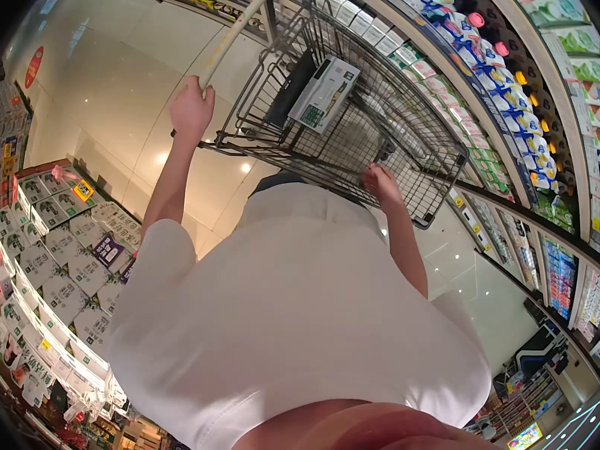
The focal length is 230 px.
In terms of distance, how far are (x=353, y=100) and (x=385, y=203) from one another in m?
0.607

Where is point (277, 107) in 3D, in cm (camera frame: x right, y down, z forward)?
(-7.2, -36.2, 65.1)

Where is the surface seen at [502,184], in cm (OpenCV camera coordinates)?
(81.9, -16.8, 66.4)

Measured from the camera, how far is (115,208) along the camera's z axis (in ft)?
4.195

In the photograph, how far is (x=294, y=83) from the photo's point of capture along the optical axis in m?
0.631

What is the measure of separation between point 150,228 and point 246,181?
3.901 ft

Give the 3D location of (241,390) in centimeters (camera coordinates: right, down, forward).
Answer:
(-4.4, 12.1, 13.4)

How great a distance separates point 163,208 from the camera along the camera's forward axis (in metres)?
0.368

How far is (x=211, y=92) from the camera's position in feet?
1.410

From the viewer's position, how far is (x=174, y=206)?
39.1cm

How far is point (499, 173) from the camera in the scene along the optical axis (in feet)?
2.057

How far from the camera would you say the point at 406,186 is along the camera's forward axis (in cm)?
94.1

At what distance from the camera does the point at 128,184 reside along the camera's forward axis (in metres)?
1.295

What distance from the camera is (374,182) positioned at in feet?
2.111

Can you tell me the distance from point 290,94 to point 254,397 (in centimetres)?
75.7
